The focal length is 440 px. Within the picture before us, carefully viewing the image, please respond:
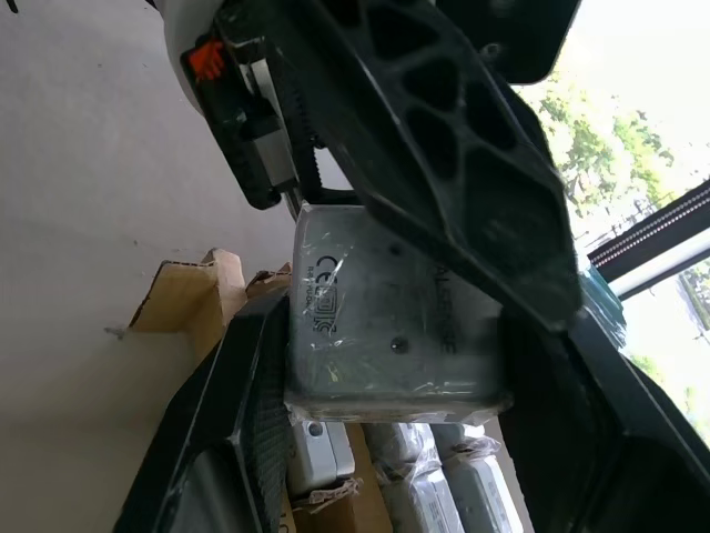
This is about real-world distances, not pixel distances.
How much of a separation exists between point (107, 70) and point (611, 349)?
324 millimetres

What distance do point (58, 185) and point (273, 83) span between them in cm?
17.5

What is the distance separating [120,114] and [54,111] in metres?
0.04

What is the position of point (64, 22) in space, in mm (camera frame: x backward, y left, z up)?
(-282, 187, 158)

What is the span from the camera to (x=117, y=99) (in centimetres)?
27.2

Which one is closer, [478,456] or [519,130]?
[519,130]

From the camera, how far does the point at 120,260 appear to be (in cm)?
21.3

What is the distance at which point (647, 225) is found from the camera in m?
0.68

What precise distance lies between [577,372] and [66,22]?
356 mm

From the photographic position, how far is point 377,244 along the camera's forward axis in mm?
90

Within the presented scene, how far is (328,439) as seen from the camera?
0.17 meters

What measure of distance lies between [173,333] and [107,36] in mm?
229

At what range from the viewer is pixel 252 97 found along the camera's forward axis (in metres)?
0.10

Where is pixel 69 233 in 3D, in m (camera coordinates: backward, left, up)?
(-0.204, 0.133, 0.015)

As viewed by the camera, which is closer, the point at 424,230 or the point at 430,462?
the point at 424,230

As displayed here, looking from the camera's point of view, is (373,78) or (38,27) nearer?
(373,78)

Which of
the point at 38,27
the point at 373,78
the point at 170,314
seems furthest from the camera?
the point at 38,27

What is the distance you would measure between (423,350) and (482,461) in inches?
6.63

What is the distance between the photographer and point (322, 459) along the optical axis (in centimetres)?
16.6

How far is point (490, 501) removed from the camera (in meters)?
0.21

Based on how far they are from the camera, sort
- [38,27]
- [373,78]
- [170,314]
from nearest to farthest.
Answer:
[373,78], [170,314], [38,27]

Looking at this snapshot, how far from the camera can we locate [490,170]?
60mm

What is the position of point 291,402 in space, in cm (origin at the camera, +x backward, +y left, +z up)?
(-8.1, 1.1, -2.5)
